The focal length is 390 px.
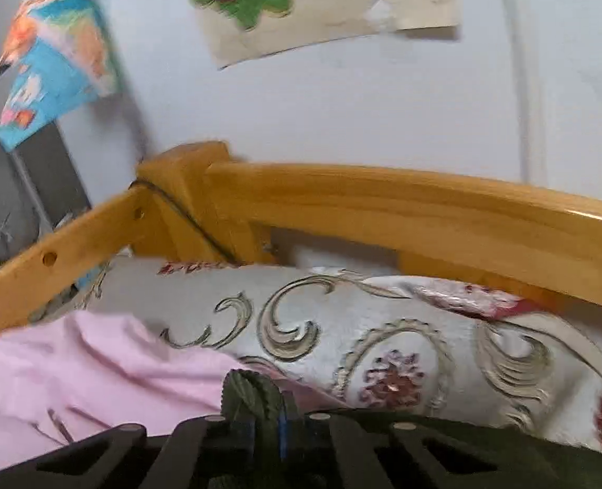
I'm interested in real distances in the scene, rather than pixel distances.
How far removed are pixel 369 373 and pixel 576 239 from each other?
13.7cm

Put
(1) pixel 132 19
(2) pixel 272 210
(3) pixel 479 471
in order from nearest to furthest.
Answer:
(3) pixel 479 471 < (2) pixel 272 210 < (1) pixel 132 19

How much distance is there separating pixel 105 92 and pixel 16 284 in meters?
0.328

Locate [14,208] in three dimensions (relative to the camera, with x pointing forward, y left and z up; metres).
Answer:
(1.353, 1.255, 0.212)

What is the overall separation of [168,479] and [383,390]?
15.0 centimetres

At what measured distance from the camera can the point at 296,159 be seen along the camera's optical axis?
389 millimetres

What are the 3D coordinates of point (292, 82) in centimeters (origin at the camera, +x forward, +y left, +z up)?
(34.5, 0.5, 15.6)

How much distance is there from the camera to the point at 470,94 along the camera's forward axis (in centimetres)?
24.3

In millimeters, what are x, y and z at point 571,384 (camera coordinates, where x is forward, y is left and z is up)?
(166, -156, -70)

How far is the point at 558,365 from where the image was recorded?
0.172 metres

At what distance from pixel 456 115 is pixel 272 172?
0.510ft

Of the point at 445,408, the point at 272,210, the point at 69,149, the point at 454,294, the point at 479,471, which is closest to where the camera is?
the point at 479,471

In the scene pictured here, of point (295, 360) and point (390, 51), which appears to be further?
point (390, 51)

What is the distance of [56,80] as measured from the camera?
39.7 centimetres

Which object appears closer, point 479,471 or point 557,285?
point 479,471

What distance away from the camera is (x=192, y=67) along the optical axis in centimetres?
42.5

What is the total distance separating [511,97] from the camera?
0.222 m

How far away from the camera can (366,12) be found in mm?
262

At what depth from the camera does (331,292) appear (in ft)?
0.738

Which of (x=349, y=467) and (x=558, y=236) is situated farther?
(x=558, y=236)

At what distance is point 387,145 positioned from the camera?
0.311 meters

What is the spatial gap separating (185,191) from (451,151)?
258mm

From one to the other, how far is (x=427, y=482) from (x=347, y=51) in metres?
0.311
